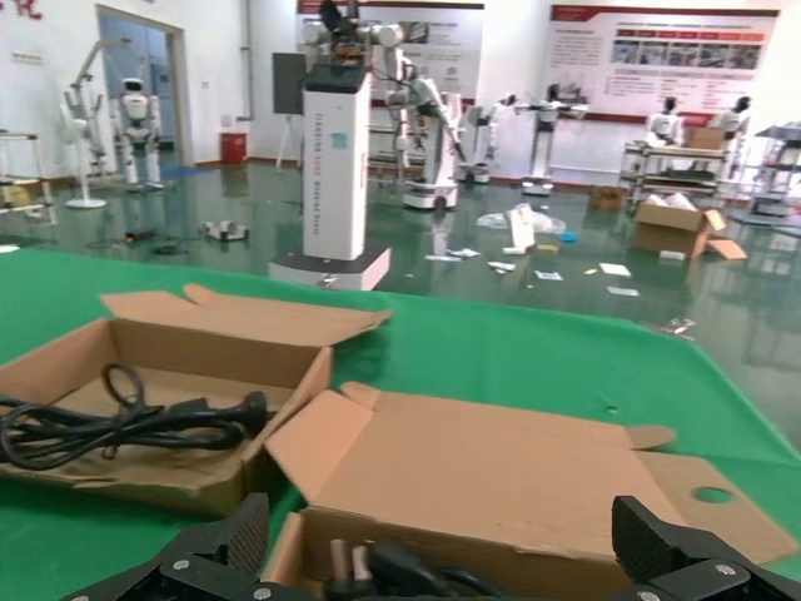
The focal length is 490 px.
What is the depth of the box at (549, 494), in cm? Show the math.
Physical span ~ 30.4 cm
Endpoints: (298, 486), (748, 501)
Apparent span = sqrt((748 - 298)**2 + (501 - 486)**2) = 450 px
Distance from the camera = focal length * physical span / apparent span = 490 * 30.4 / 450 = 33.1 cm
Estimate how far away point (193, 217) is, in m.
4.74
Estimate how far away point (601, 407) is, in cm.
51.1
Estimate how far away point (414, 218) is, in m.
5.20
